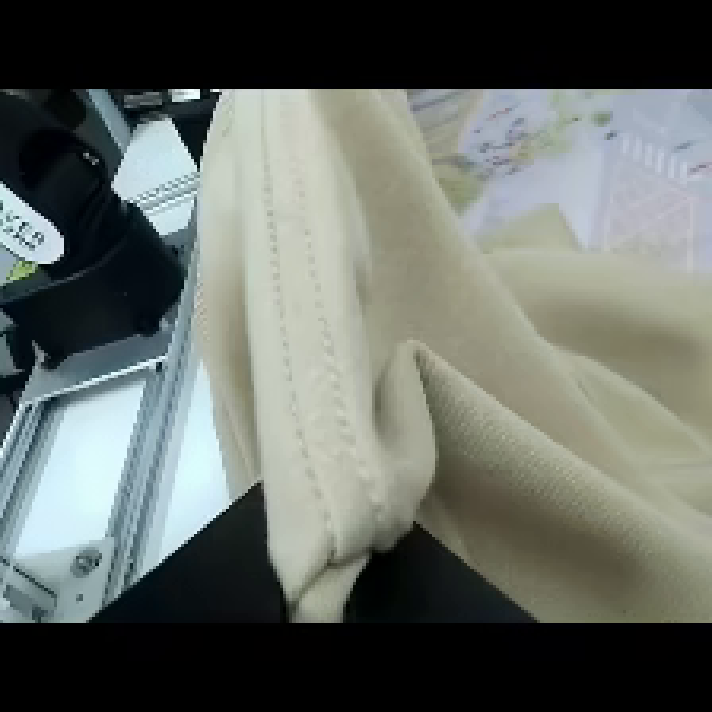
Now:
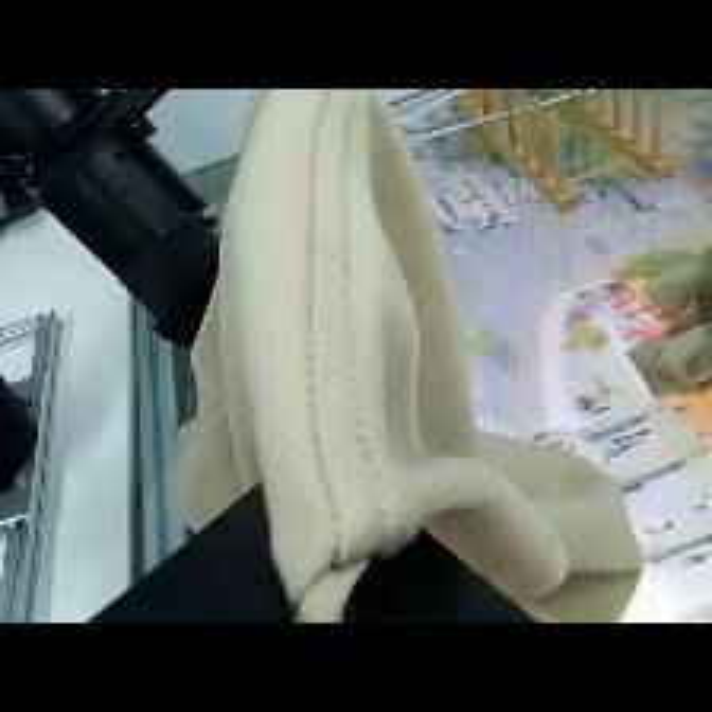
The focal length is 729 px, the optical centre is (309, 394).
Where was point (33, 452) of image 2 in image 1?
[175, 301]
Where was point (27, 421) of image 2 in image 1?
[169, 268]
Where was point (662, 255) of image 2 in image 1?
out of view
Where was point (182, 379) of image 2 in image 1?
hidden
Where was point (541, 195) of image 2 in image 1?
out of view
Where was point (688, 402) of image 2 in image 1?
out of view
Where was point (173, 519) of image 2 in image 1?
hidden
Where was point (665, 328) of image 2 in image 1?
out of view
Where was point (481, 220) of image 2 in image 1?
out of view
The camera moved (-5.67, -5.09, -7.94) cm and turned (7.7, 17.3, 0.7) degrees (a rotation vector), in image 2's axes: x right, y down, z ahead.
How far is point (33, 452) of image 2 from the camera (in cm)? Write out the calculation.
Match in image 1: (175, 301)
Lens distortion: small
With the camera's turn undone = (175, 301) rotated by (-7.7, -17.3, -0.7) degrees = (-73, 399)
Parallax in x = -73 − 33 = -106 px
Pixels from centre = -73 − 309 = -382 px
Depth = (focal length × move right − pixels from centre × move ahead) / parallax = (729 × (-5.67) − (-382) × (-7.94)) / (-106) = (-4133.43 − 3033.08) / (-106) = -7166.51 / (-106) = 67.6 cm
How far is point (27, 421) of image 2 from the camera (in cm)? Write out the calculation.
Match in image 1: (169, 268)
Lens distortion: small
With the camera's turn undone = (169, 268) rotated by (-7.7, -17.3, -0.7) degrees = (-79, 363)
Parallax in x = -79 − 27 = -106 px
Pixels from centre = -79 − 309 = -388 px
Depth = (focal length × move right − pixels from centre × move ahead) / parallax = (729 × (-5.67) − (-388) × (-7.94)) / (-106) = (-4133.43 − 3080.72) / (-106) = -7214.15 / (-106) = 68.1 cm
